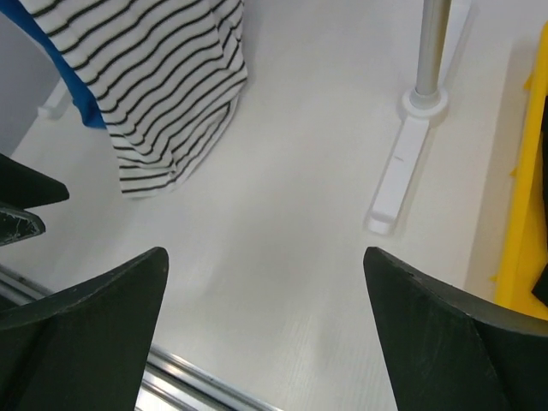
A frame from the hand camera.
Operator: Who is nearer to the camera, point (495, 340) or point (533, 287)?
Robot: point (495, 340)
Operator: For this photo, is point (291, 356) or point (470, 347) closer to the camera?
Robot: point (470, 347)
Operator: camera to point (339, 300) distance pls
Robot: 38.4 centimetres
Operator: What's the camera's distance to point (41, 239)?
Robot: 52.9 centimetres
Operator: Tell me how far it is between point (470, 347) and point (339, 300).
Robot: 32.3 centimetres
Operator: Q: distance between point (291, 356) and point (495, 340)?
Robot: 34.1 centimetres
